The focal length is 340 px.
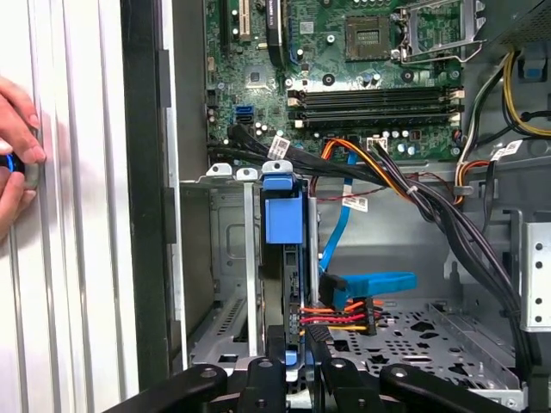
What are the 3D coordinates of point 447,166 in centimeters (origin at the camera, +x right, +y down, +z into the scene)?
(17.0, -4.3, 33.2)

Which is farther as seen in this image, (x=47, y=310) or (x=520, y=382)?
(x=47, y=310)

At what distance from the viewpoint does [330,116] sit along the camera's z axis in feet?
1.065

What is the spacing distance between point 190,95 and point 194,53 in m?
0.046

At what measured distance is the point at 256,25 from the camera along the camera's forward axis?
33.0cm

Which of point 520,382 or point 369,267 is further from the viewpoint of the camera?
point 369,267

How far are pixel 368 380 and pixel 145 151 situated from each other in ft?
0.502

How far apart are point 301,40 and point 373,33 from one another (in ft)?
0.224

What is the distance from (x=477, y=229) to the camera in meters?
0.252

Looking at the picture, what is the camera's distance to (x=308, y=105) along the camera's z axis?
0.324 m

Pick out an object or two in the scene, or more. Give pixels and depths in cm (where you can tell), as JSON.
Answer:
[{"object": "ribbed white worktop", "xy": [78, 259], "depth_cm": 37.9}, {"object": "flat blue data cable", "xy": [370, 285]}, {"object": "flat silvery disk", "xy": [284, 259], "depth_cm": 20.4}, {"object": "grey metal drive cage", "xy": [225, 259], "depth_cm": 35.8}, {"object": "green motherboard", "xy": [344, 52], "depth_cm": 32.8}]

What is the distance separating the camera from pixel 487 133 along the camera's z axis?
1.079ft

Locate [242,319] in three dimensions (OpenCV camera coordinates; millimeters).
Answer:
(-26, 91, 283)

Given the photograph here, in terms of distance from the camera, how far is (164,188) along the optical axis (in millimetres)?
190

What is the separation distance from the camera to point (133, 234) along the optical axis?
0.188 meters

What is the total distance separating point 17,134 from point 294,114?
28.1 cm

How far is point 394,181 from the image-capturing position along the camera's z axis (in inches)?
10.89

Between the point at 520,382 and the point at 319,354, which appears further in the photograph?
the point at 520,382
